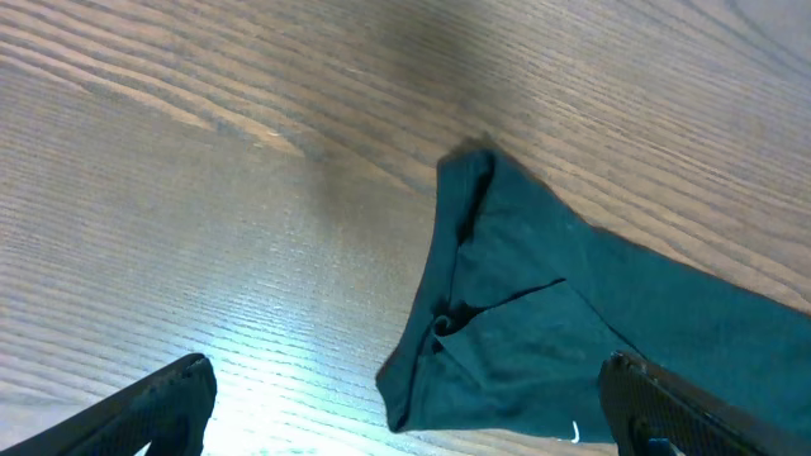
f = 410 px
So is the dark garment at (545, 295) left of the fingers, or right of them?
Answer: right
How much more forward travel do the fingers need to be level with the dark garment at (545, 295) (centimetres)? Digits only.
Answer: 17.8
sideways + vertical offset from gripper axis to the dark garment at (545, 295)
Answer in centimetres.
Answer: right by 10.0 / down by 10.4
